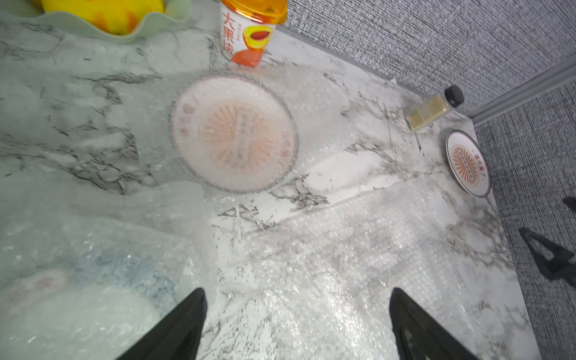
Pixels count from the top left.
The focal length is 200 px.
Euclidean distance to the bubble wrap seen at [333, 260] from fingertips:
22.9 centimetres.
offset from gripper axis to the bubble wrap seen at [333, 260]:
6.2 centimetres to the right, 15.0 centimetres down.
